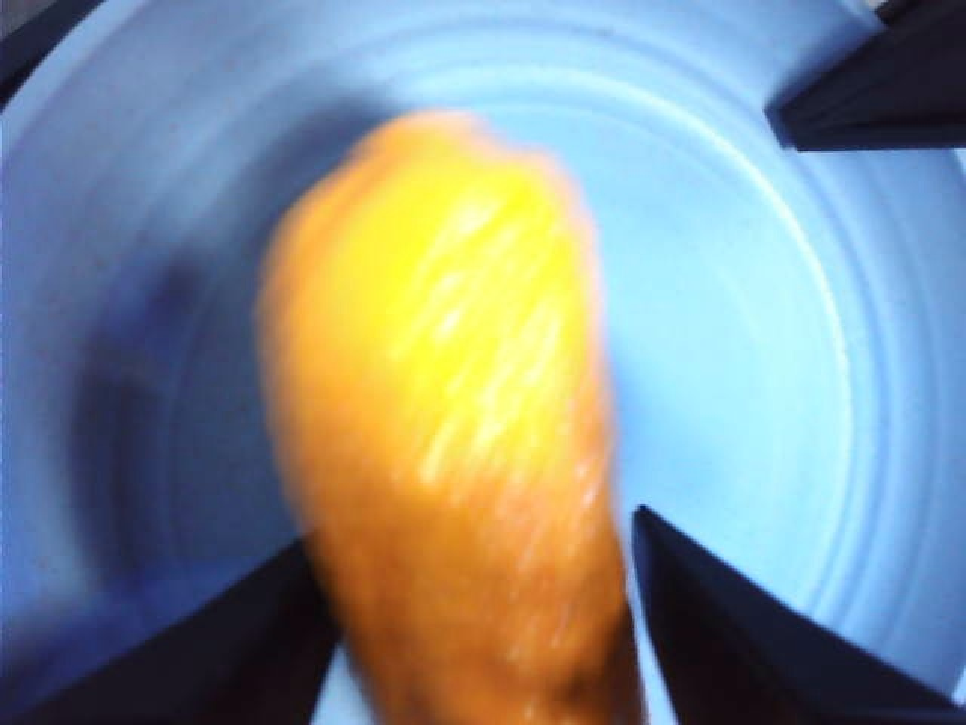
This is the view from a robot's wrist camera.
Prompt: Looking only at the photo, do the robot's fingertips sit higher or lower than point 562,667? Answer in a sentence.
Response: In the photo, the robot's fingertips appear higher than point 562,667.

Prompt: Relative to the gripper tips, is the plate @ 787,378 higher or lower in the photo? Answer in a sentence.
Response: The plate @ 787,378 is higher in the photo.

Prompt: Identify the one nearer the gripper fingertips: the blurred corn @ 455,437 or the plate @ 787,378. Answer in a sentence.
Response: Closest is the blurred corn.

